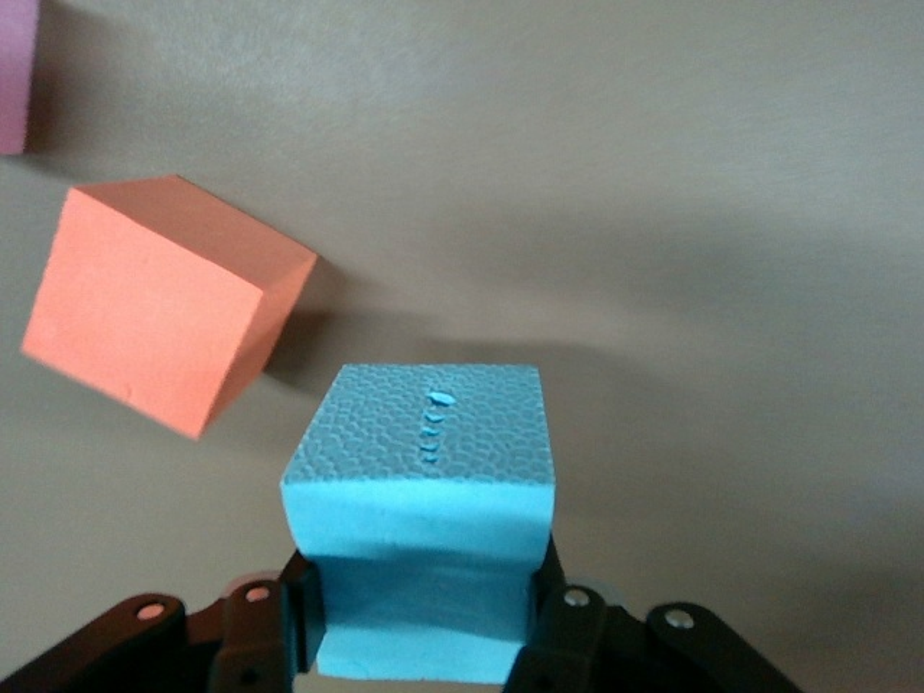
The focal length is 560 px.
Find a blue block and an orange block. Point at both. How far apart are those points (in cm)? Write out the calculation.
Blue block: pixel (422, 513), depth ~ 11.9 cm
Orange block: pixel (160, 322), depth ~ 17.5 cm
Gap across the image ~ 9.7 cm
Depth gap = 17.5 - 11.9 = 5.6 cm
Total distance = sqrt(gap across the image**2 + depth gap**2) = sqrt(9.7**2 + 5.6**2) = 11.2 cm
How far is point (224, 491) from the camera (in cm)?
26.6
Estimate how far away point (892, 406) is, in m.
0.240
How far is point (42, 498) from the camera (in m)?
0.271
